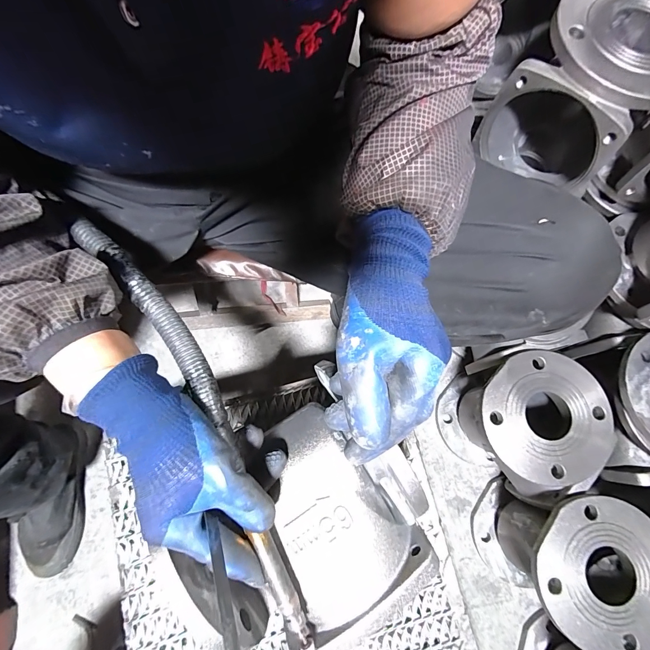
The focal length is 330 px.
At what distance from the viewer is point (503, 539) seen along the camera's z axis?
20.43 inches

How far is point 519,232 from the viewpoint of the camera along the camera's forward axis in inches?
10.00

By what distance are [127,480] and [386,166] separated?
45.5 cm

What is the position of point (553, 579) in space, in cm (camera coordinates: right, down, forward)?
(28.2, 31.4, 37.9)

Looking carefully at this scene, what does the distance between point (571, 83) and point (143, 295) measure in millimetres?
474

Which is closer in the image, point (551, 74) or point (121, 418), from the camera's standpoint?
point (121, 418)

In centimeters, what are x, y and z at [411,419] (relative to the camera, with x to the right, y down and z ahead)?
(5.7, 6.3, 21.1)

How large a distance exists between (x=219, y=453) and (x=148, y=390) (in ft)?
0.204

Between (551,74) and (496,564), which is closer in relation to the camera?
(551,74)

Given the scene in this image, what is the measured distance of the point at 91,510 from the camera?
0.578 meters

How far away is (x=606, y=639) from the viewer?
35.8 centimetres

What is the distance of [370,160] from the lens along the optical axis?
0.821 feet

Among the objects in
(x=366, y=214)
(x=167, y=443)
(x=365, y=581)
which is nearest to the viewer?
(x=167, y=443)

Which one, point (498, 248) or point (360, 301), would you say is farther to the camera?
point (498, 248)

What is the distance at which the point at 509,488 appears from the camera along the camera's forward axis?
1.741ft

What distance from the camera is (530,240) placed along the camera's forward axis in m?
0.249

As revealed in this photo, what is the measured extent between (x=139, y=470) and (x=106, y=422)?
0.121 feet

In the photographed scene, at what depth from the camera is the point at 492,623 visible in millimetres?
523

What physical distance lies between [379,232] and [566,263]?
5.54 inches

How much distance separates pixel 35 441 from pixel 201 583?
0.346 meters

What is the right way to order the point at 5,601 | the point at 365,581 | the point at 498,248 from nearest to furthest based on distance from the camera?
the point at 498,248 < the point at 365,581 < the point at 5,601

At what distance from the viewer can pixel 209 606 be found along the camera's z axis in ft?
0.771

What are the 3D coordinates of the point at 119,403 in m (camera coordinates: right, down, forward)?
(-0.127, 0.050, 0.206)
